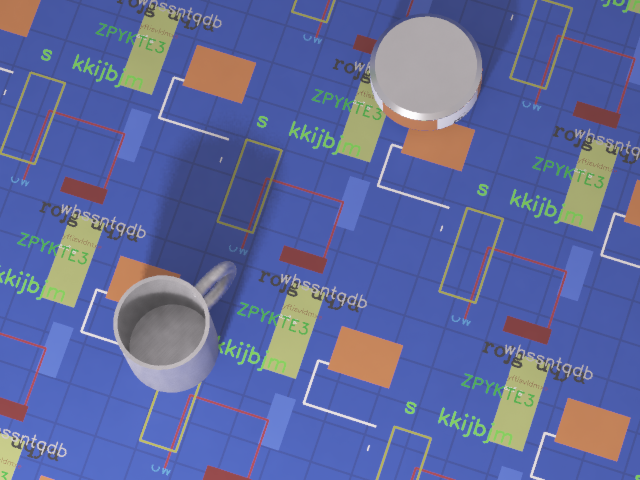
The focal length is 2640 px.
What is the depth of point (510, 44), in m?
2.024
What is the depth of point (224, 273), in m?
1.919
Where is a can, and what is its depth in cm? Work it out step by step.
Pixel: (425, 72)
Edge pixels: (426, 13), (426, 130)
Size in the image = 130 - 13 = 117 px
Real size ≈ 8.9 cm
Depth = focal length * real size / size in the image = 2640 * 8.9 / 117 = 200.8 cm
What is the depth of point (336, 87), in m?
2.021
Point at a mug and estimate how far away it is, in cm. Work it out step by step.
Pixel: (171, 328)
Edge pixels: (116, 308), (215, 330)
Size in the image = sqrt((215 - 116)^2 + (330 - 308)^2) = 101 px
Real size ≈ 7.3 cm
Depth = focal length * real size / size in the image = 2640 * 7.3 / 101 = 190.8 cm
